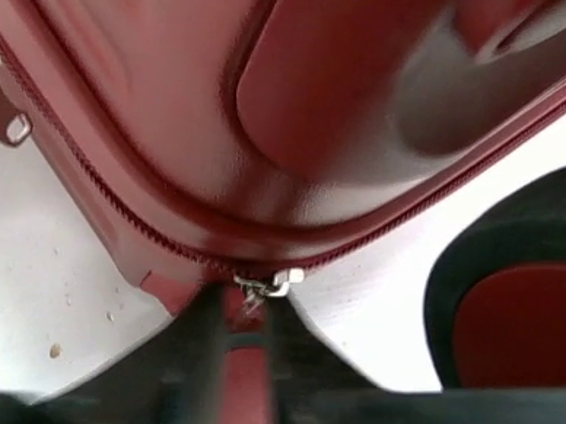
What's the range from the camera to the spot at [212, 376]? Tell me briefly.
Depth: 0.119 m.
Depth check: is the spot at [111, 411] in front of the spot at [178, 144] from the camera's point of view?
yes
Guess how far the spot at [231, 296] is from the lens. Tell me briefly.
Depth: 0.134 m.
